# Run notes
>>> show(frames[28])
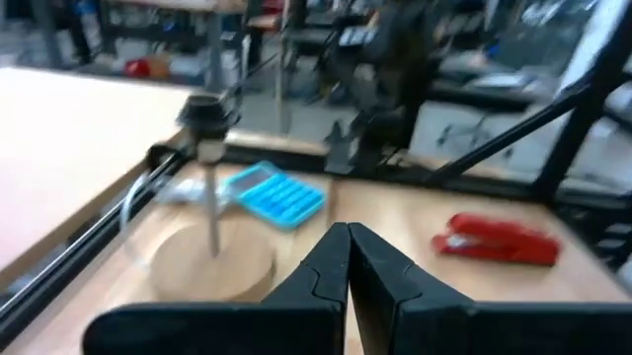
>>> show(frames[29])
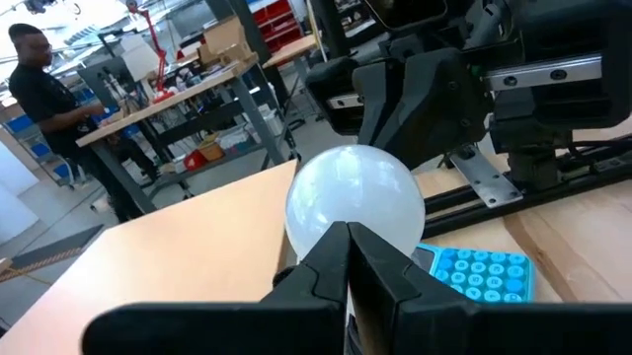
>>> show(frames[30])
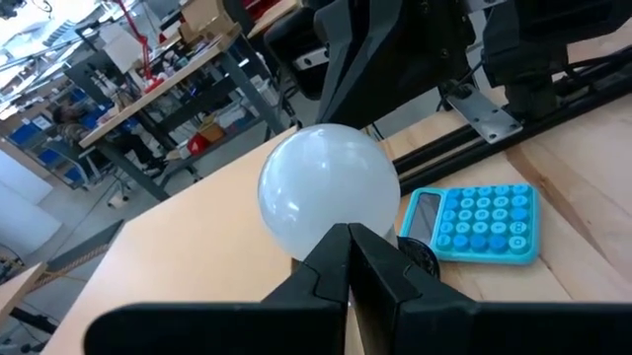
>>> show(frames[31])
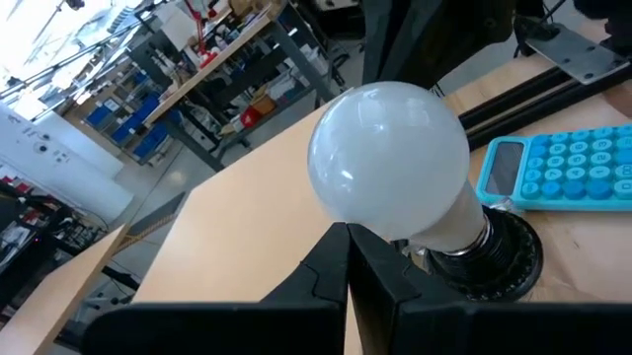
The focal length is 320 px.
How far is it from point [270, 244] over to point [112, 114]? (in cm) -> 591.3cm.
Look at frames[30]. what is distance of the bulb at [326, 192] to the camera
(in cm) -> 12.2cm.
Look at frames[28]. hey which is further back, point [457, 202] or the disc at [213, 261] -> Point [457, 202].
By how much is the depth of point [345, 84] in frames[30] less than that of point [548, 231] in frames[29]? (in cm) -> 26.6cm.
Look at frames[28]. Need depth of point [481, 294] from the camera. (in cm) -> 41.3cm.
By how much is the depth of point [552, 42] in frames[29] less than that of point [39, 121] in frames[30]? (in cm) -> 464.2cm.
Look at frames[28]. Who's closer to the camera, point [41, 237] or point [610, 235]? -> Point [41, 237].
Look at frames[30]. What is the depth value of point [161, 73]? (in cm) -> 208.2cm.
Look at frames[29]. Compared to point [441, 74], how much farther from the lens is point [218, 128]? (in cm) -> 276.9cm.
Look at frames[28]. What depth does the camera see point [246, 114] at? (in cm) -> 310.5cm.
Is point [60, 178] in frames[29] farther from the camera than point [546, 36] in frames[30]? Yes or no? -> Yes.
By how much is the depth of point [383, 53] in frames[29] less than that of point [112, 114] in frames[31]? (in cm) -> 511.2cm.
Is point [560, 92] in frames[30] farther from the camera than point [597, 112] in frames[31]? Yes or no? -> Yes.
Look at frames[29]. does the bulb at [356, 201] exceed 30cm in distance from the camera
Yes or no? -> No.
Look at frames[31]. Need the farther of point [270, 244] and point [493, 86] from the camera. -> Point [270, 244].
